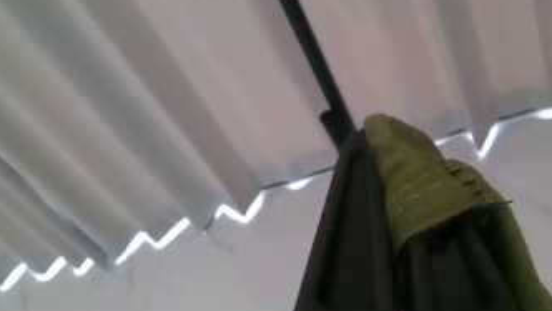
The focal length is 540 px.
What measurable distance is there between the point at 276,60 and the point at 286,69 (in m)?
0.039

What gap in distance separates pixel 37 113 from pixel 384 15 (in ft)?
3.427

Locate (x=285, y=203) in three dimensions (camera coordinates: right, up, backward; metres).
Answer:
(0.039, -0.158, -1.783)

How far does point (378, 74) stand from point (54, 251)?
4.126ft

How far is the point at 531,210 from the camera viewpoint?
1.320 m

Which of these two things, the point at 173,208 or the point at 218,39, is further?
the point at 173,208

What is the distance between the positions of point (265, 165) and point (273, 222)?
7.31 inches

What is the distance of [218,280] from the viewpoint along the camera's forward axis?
1668 millimetres

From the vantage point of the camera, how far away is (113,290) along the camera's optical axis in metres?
1.868

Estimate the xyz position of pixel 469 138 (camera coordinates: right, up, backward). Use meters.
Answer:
(0.597, 0.052, -1.590)

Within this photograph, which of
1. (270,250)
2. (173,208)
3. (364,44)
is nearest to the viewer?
(364,44)

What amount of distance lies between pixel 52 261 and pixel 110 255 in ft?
0.791

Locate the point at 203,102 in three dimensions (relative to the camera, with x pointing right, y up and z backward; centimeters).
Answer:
(-20.4, 15.8, -162.7)

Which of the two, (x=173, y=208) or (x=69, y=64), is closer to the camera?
(x=69, y=64)

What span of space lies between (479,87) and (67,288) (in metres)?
1.557

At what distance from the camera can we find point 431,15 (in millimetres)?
1339

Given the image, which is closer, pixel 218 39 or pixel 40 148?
pixel 218 39

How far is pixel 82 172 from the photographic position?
1.785 metres

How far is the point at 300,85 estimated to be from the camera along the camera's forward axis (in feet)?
5.062

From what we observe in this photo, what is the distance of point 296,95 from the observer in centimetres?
157.0

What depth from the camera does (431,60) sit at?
4.805 ft

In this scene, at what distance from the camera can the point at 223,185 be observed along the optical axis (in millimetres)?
1758

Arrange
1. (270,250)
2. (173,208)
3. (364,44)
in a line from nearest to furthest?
(364,44) < (270,250) < (173,208)
